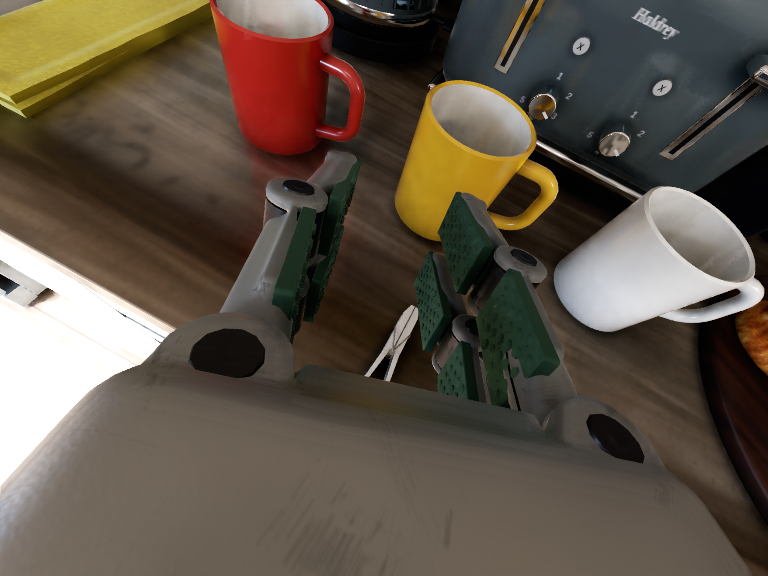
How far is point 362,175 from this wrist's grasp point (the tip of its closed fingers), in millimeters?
185

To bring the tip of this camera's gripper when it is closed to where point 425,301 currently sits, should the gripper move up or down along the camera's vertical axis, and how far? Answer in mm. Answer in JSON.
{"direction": "down", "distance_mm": 22}

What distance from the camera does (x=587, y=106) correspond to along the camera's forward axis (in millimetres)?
283

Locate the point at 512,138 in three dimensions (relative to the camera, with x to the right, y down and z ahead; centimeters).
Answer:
(9.6, -11.1, 23.4)

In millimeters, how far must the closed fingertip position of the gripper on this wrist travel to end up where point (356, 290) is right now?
110

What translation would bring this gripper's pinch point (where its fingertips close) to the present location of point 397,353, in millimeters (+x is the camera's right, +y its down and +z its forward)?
(6, 60, 81)

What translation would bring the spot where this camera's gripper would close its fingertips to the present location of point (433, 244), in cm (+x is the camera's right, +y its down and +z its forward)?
(4.0, -2.1, 14.3)

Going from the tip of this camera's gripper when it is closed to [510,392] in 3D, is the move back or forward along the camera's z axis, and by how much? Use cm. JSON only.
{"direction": "back", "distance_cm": 6.2}

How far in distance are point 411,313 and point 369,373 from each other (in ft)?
0.189

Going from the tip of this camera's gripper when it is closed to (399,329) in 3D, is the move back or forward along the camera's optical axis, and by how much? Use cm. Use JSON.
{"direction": "forward", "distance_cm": 8.9}

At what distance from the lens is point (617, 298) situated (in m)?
0.229

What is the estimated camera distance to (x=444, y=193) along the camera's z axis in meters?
0.222

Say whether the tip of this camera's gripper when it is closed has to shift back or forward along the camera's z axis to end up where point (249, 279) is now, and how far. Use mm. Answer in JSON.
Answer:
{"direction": "back", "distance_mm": 71}

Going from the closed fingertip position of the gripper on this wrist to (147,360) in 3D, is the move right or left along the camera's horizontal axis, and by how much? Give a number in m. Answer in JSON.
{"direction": "left", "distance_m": 0.029}

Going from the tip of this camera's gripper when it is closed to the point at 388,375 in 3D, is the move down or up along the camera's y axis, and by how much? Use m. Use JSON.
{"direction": "down", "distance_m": 0.072}

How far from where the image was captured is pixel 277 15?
24.6 centimetres

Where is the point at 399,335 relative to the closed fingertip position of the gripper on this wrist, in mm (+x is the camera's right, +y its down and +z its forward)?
(8, 49, 87)

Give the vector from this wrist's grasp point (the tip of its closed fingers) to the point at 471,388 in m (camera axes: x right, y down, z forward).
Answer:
(0.022, 0.045, -0.039)
